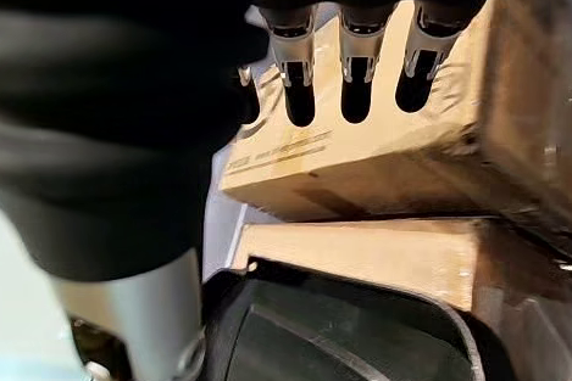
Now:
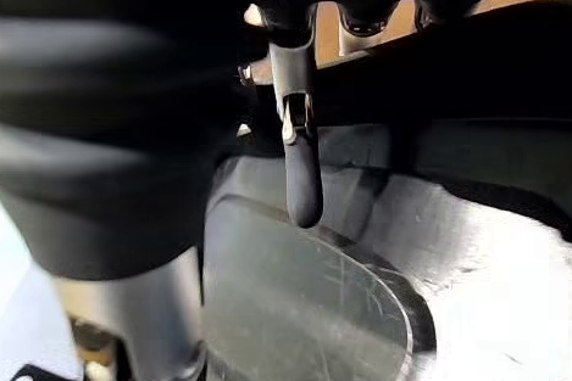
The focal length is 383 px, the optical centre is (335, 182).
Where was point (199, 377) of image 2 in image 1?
on the gripper
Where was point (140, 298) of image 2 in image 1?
on the gripper
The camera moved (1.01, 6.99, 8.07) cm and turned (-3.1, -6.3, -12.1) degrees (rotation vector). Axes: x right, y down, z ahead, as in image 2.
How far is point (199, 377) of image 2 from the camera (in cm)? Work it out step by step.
In image 1: it moves with the camera, so can't triangulate
Depth ≈ 8.0 cm
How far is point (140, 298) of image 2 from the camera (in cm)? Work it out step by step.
In image 1: it moves with the camera, so can't triangulate
Depth ≈ 6.2 cm
